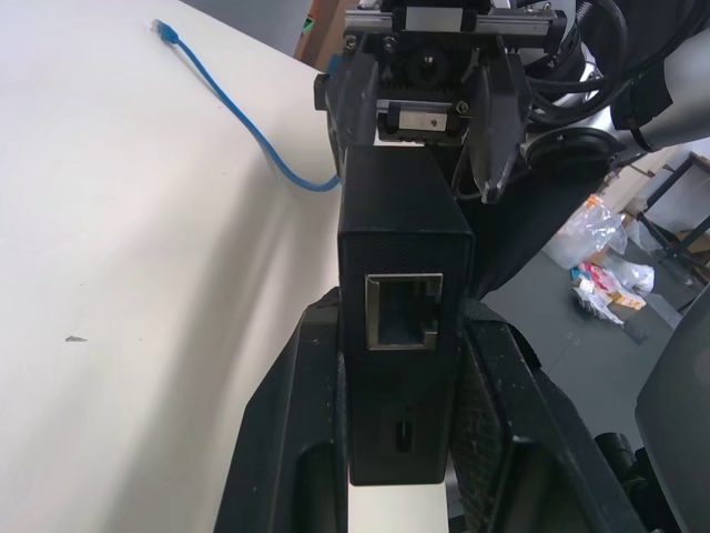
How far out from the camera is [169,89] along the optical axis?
1.143 ft

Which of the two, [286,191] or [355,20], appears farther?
[286,191]

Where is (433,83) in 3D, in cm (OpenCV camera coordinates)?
(3.1, -7.2, 17.0)

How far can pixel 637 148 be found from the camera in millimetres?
301

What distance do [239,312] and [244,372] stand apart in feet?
0.11

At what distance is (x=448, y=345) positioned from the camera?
73 mm

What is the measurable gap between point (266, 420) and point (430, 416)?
0.101 feet

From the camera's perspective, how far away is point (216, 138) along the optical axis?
32.7 cm

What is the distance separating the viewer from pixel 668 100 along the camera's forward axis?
271 mm

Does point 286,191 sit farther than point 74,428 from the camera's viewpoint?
Yes

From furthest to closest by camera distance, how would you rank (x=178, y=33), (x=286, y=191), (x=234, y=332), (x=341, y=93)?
(x=178, y=33)
(x=286, y=191)
(x=234, y=332)
(x=341, y=93)

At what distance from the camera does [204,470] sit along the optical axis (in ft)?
0.52

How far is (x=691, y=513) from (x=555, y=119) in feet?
0.78

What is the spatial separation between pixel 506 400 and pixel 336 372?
0.082 ft

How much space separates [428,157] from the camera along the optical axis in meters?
0.10

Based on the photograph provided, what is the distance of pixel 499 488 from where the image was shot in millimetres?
62

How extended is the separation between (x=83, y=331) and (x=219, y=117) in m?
0.23

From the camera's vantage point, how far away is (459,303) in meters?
0.07

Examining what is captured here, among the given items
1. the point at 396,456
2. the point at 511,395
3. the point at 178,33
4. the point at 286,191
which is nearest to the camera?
the point at 511,395

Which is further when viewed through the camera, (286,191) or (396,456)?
(286,191)

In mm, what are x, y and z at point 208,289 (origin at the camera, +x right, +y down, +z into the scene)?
(-74, 11, 221)

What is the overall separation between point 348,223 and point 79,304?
164mm

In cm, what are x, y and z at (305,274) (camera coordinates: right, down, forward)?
(-2.9, 0.4, 26.0)
